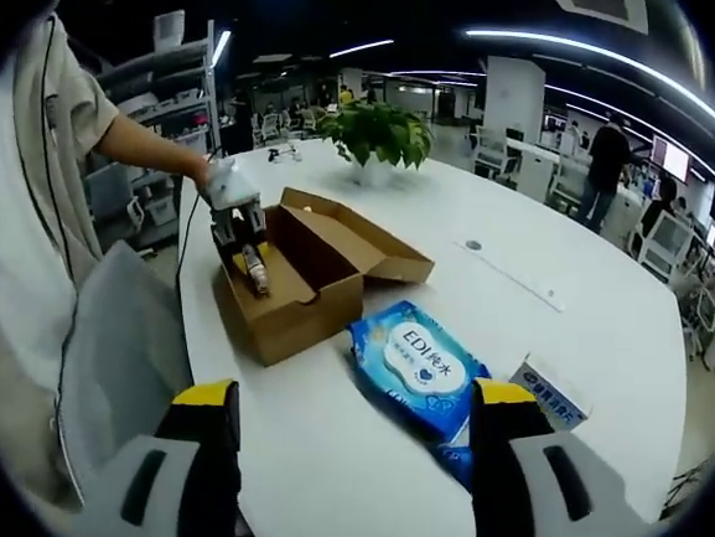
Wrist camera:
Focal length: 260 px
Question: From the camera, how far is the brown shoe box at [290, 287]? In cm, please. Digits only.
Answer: 44

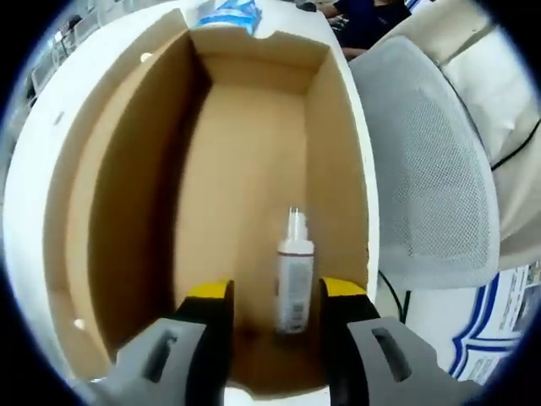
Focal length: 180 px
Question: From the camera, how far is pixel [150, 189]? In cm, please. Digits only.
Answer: 12

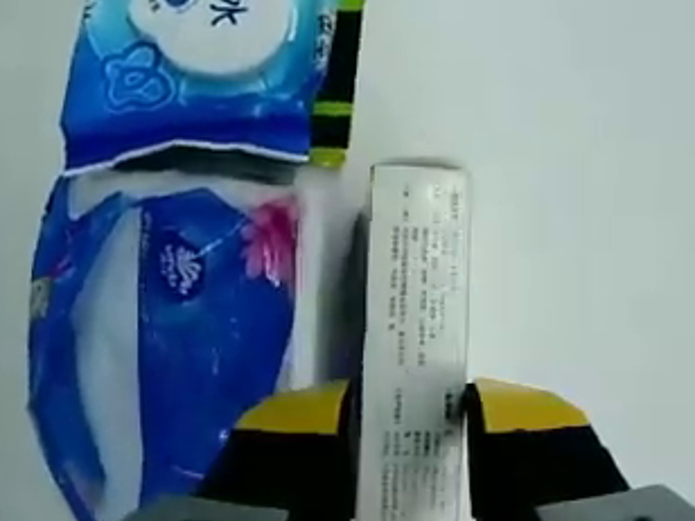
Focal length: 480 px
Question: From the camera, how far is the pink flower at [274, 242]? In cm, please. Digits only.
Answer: 15

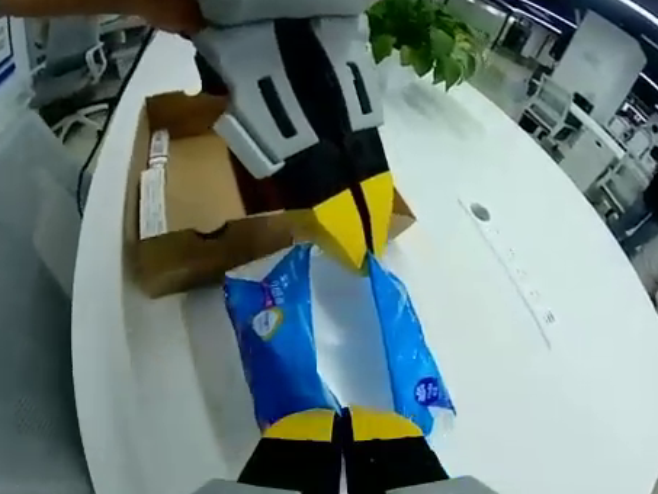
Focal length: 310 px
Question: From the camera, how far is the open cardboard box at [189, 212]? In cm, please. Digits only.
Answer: 35

